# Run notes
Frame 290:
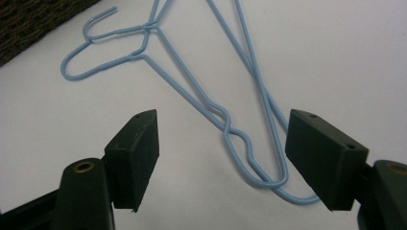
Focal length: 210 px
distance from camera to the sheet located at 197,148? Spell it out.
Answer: eighteen centimetres
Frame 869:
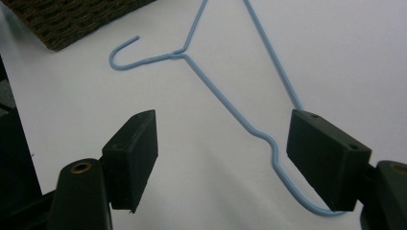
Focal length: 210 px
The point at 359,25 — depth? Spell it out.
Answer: twenty-four centimetres
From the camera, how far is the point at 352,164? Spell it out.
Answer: seven centimetres
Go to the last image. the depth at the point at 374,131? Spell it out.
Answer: eighteen centimetres
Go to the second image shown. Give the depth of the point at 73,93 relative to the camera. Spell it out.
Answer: twenty-five centimetres
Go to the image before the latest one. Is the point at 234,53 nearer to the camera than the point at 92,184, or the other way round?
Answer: the point at 92,184
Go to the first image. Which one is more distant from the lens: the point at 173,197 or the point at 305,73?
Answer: the point at 305,73
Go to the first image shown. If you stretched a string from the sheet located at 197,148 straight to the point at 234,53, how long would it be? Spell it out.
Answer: eleven centimetres
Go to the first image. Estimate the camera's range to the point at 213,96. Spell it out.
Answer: twenty centimetres
